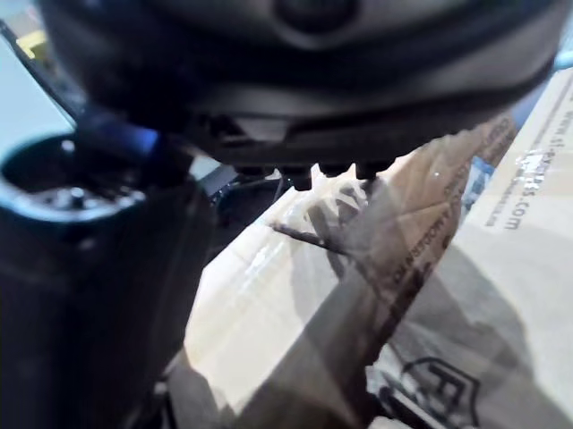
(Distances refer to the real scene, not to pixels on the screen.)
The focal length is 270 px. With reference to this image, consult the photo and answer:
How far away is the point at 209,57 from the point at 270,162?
0.097ft

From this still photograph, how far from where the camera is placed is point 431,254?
15.3 cm

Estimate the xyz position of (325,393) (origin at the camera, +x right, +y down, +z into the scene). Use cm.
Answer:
(1.4, 7.4, 11.5)

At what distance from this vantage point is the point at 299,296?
14.5cm

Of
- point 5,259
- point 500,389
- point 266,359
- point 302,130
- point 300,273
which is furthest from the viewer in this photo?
point 300,273

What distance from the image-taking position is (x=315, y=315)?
129 mm

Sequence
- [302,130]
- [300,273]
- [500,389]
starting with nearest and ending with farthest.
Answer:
[302,130] → [500,389] → [300,273]

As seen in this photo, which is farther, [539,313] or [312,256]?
[312,256]

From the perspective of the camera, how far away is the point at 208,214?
0.063m

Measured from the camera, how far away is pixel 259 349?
13.0 cm

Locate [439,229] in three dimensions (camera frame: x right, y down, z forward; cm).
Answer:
(8.6, 0.6, 15.8)

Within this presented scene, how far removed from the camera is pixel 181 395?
11.9cm

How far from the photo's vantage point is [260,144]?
2.55 inches

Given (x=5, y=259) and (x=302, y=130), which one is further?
(x=302, y=130)

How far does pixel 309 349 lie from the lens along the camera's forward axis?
0.397ft

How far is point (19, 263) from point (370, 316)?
131 millimetres

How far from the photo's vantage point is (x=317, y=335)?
0.407 feet

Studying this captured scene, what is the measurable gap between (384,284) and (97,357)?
0.125 m

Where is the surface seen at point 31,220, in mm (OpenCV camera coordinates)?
(-39, 0, 40)

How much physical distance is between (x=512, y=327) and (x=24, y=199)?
0.144 m

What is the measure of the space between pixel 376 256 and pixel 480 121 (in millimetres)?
97

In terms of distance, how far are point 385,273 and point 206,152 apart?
0.115 m

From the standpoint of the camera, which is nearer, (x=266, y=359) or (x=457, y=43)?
(x=457, y=43)
